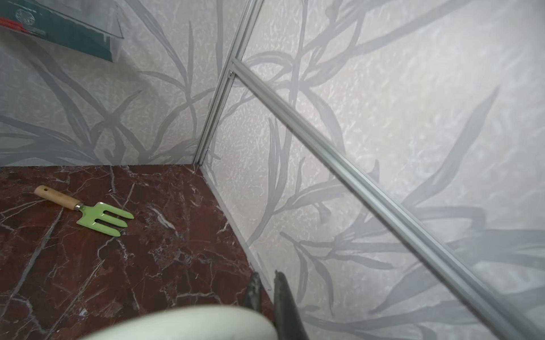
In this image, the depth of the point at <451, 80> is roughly 29.5 cm.
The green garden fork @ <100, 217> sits 45.5 cm from the camera.
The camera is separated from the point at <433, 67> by 30.9 cm.
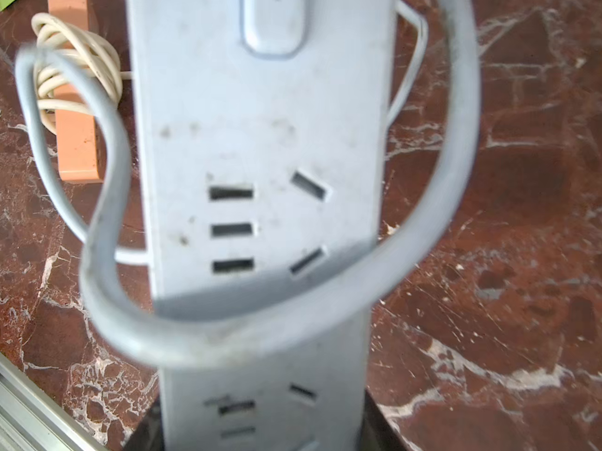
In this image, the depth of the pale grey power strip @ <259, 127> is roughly 5.1 cm.
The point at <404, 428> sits 26.2 cm from the camera.
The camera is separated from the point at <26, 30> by 33.1 cm.
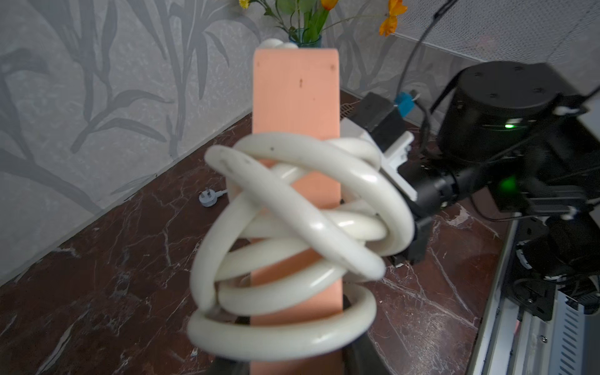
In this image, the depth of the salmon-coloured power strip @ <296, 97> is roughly 7.1 cm.
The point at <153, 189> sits 51.2 cm from the camera.
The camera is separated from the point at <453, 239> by 44.3 cm.
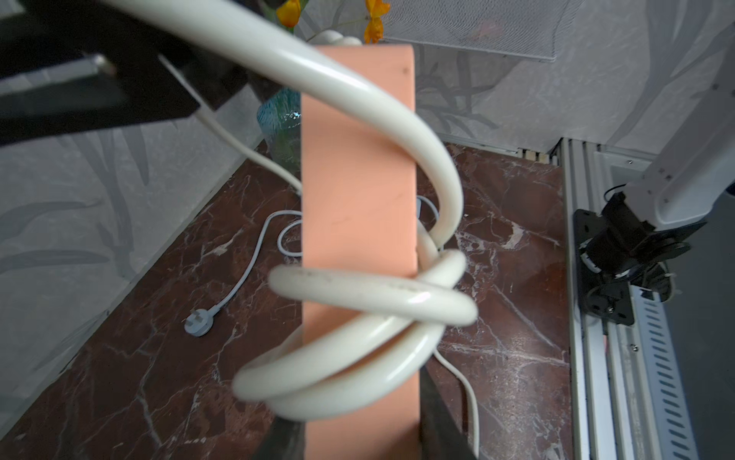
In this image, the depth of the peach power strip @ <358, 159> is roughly 6.7 cm.
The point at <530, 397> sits 34.9 cm from the camera.
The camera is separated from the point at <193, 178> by 55.9 cm.
